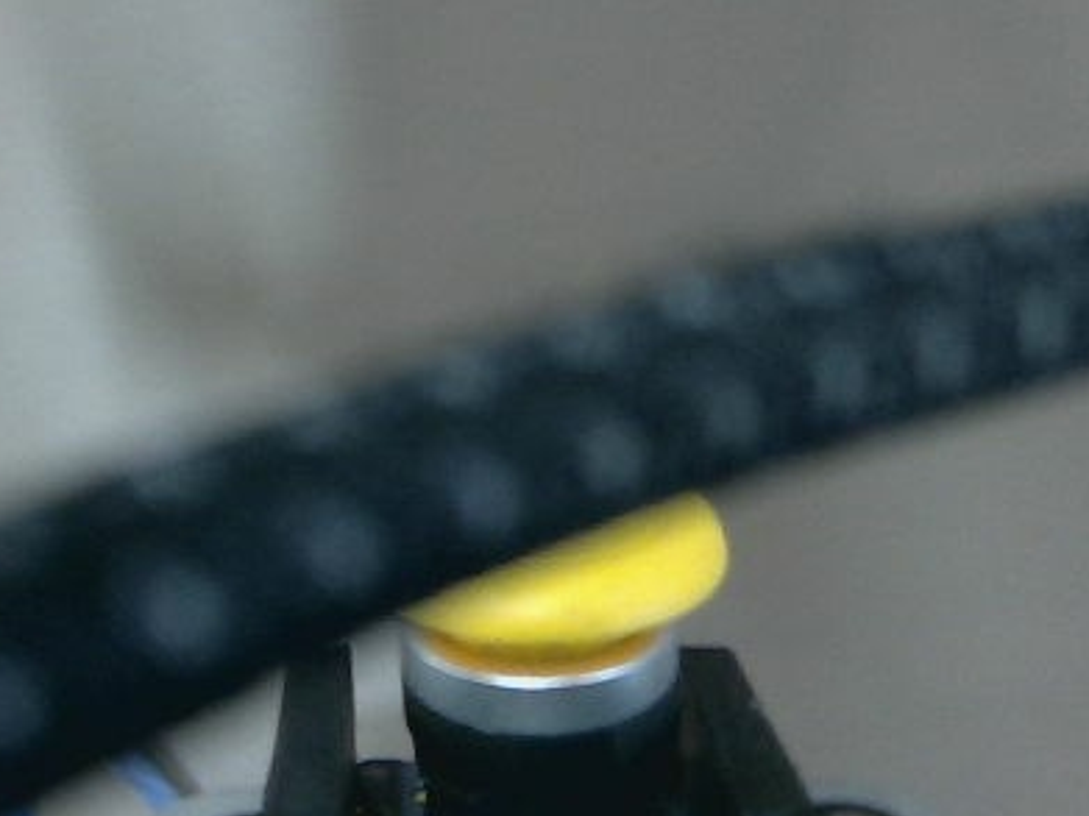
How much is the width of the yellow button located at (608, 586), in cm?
1.2 cm

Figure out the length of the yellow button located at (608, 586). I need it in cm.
3.1 cm

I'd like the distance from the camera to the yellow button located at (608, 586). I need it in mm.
137 mm

